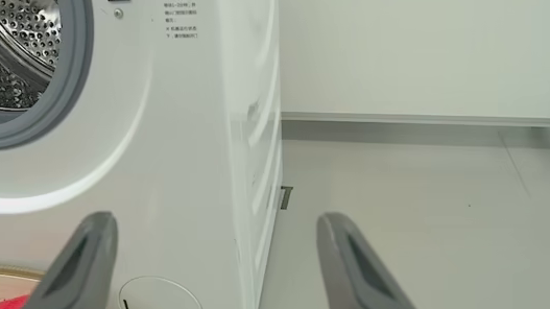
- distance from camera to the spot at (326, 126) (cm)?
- 131.9 centimetres
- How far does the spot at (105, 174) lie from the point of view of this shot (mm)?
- 531 millimetres
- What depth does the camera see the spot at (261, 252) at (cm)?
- 73.6 centimetres
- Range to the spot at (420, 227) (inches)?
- 36.8 inches
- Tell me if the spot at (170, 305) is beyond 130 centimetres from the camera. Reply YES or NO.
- NO
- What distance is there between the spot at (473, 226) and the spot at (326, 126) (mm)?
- 485 millimetres
